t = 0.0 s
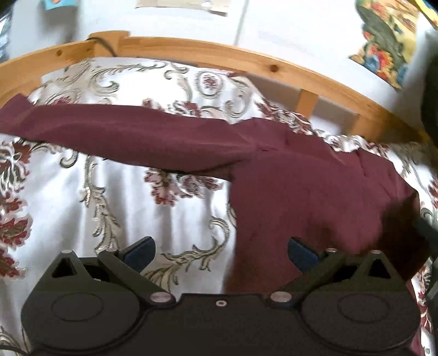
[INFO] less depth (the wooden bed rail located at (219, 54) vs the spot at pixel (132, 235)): the spot at pixel (132, 235)
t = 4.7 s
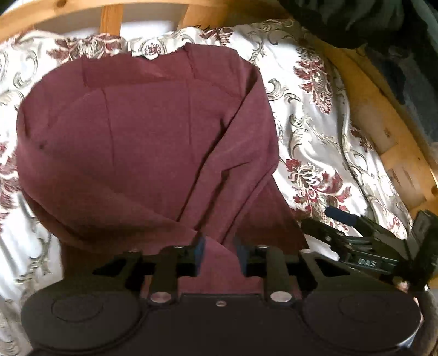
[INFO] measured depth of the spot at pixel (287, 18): 384 mm
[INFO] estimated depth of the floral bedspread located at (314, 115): 401 mm
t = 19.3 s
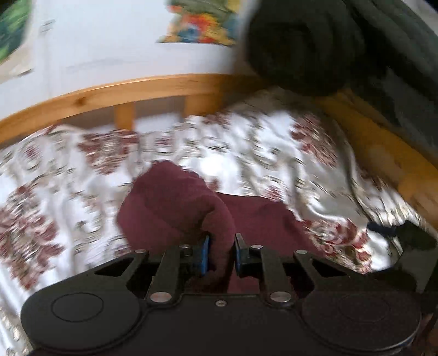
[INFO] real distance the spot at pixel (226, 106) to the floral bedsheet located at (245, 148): 193 mm
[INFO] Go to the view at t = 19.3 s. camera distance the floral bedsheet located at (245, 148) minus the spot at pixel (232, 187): 66 mm
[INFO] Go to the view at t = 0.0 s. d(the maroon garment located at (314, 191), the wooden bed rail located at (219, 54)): 364 mm
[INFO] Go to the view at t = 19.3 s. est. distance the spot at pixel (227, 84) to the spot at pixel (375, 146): 458 mm
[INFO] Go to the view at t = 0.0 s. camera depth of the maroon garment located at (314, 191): 293 mm
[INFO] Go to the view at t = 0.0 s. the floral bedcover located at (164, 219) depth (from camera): 214 mm
